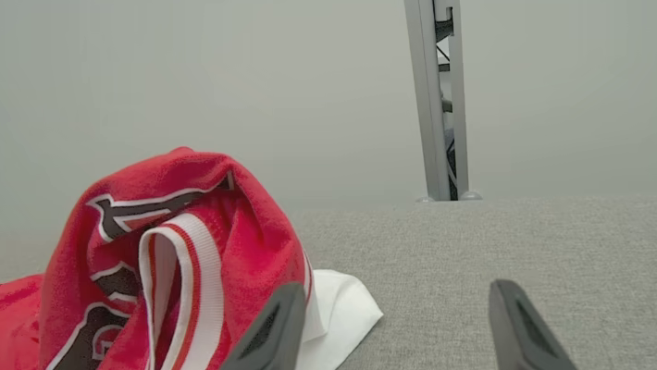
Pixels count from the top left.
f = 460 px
Query: Is point (561, 68) further away from the camera than point (11, 143)?
A: Yes
B: No
Result: B
Query: What is the Euclidean distance between point (436, 141) and point (11, 143)?
A: 0.741 m
B: 0.369 m
Result: A
Query: What is the distance between the camera and point (462, 183)?
A: 1.420 m
B: 0.354 m
C: 0.709 m
Result: C
Query: Pick the farther one: point (162, 335) or point (435, 92).
A: point (435, 92)
B: point (162, 335)
Result: A
Query: what depth is point (287, 151) at
A: 0.747 m
B: 0.300 m
C: 0.473 m
Result: A
Query: distance from camera to point (436, 141)?
A: 0.335 m
B: 1.416 m
C: 0.689 m
D: 0.163 m
Result: C
Query: Could you tell me how far apart point (435, 92) and point (561, 68) really are?
A: 0.248 m
B: 0.118 m
C: 0.171 m
Result: C
